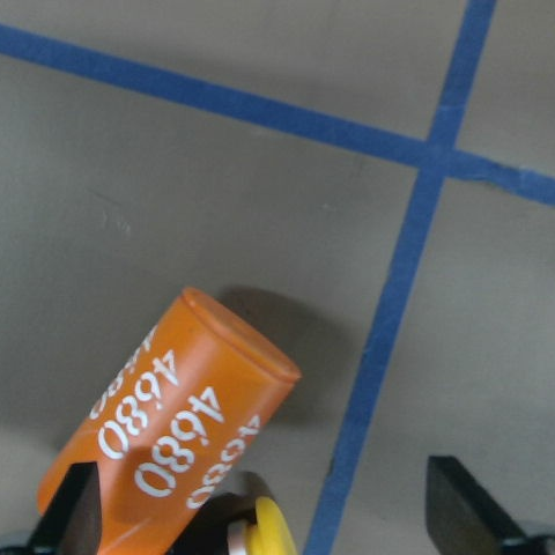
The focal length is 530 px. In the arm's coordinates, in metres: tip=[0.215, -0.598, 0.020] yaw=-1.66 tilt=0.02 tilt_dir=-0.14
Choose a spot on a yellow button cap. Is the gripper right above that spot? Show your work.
Yellow button cap: at (275, 534)
Going straight down, the gripper lands at: (250, 425)
Gap right in the picture ≈ 0.007 m
Gap up in the picture ≈ -0.029 m
Picture right, in the arm's axes = (cos(yaw), sin(yaw)) = (cos(-1.66), sin(-1.66)) = (-0.089, -0.996)
Picture up, in the arm's axes = (-sin(yaw), cos(yaw)) = (0.996, -0.089)
Move = gap right × picture right + gap up × picture up = 0.007 × (-0.089, -0.996) + (-0.029) × (0.996, -0.089) = (-0.030, -0.004) m
Goal = tip + move = (0.215, -0.598) + (-0.030, -0.004) = (0.185, -0.602) m
Length of the move = √((-0.030)² + (-0.004)²) = 0.030 m
Lined up (within 0.02 m)? 0.030 ≥ 0.02, so no
